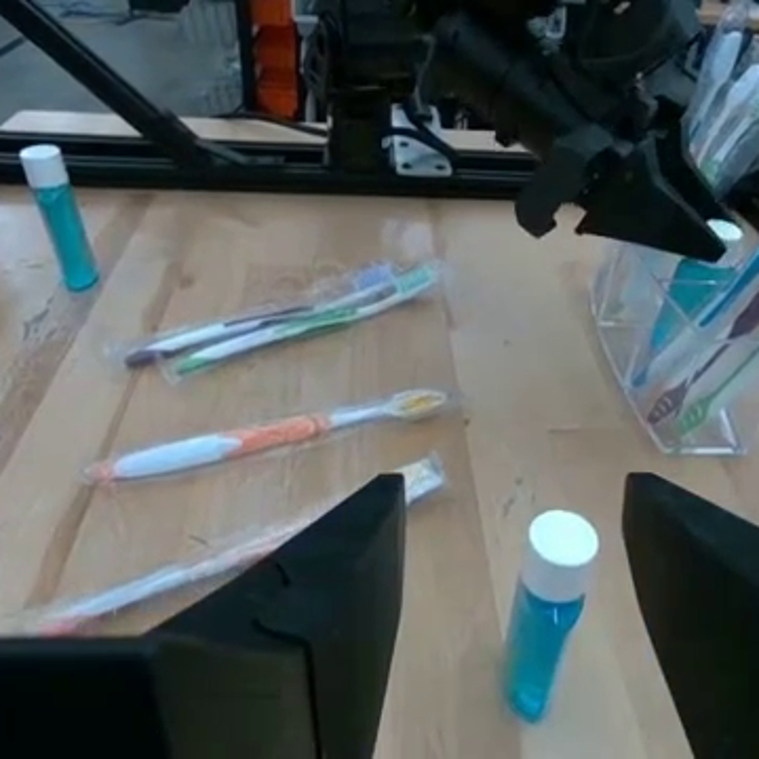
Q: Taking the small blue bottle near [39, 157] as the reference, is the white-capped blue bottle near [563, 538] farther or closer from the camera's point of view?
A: Closer
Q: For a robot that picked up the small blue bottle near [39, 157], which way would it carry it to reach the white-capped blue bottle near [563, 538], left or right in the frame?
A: Right
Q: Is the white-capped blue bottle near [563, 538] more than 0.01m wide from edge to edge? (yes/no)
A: Yes
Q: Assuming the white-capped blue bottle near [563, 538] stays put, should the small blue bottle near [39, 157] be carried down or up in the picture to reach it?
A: Down
